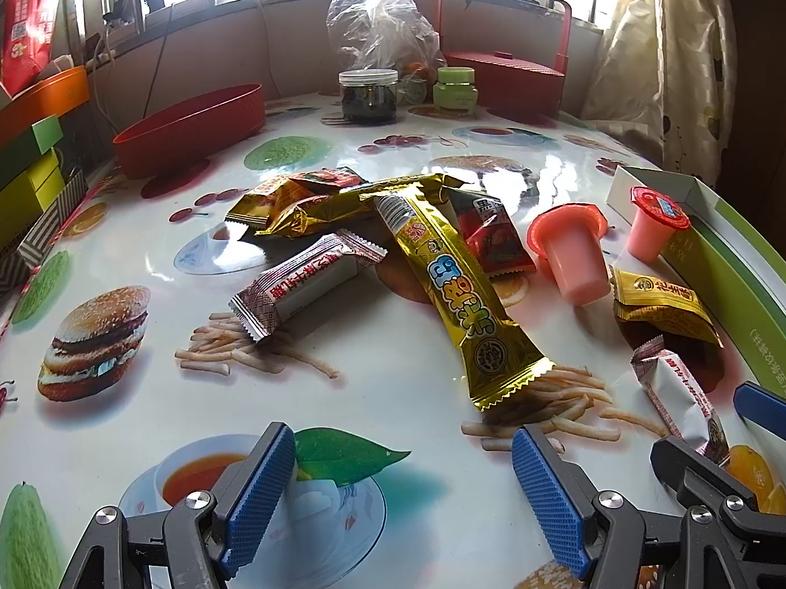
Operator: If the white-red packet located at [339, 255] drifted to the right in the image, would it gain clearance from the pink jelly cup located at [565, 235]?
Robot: No.
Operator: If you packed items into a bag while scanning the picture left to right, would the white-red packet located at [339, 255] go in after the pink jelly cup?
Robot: No.
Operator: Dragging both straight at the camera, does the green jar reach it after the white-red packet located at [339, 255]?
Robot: Yes.
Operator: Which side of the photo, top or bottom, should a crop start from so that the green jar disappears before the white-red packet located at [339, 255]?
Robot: Top.
